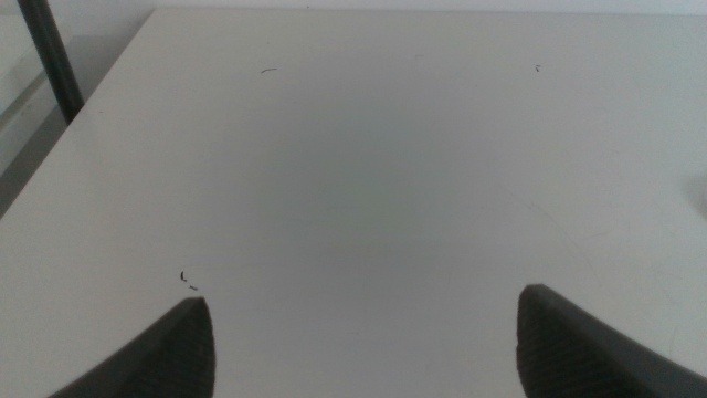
Which would the camera see as farther away: the spot at (x=508, y=31) or the spot at (x=1, y=155)?
the spot at (x=508, y=31)
Which is further off, the dark pole seen at (x=50, y=55) or the spot at (x=250, y=281)?
the dark pole seen at (x=50, y=55)
Roughly how far is the dark pole seen at (x=50, y=55) from the spot at (x=328, y=167) in the actual scene? No need to be exact.
around 23 centimetres
Need depth of the spot at (x=118, y=86) from the camera. No need to be exact.
around 44 centimetres
closer one? the spot at (x=607, y=358) / the spot at (x=346, y=173)
the spot at (x=607, y=358)
Measure the spot at (x=250, y=281) to the spot at (x=346, y=173), straight line. No need to be exact.
around 11 centimetres
How distant is the spot at (x=118, y=86) from the spot at (x=607, y=358)? No need to be exact.
around 46 centimetres
